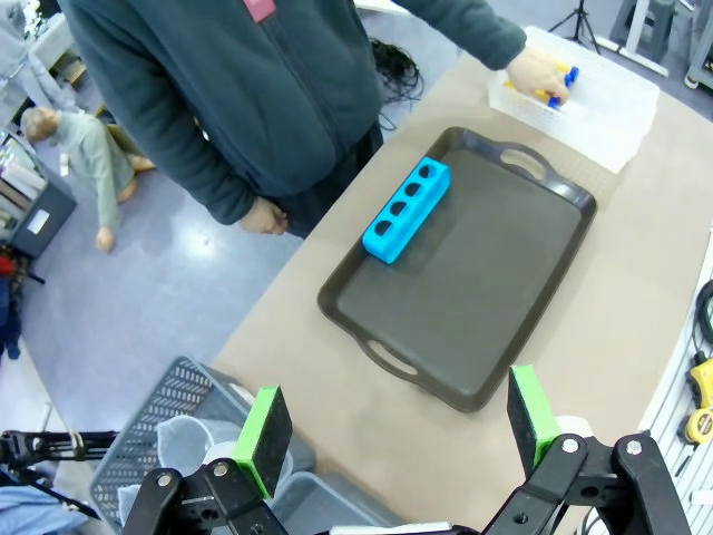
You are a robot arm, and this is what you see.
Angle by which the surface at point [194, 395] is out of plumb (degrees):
2
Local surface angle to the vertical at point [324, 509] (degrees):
90
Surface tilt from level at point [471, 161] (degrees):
1
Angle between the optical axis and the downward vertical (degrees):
25
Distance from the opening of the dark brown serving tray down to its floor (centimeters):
2.2
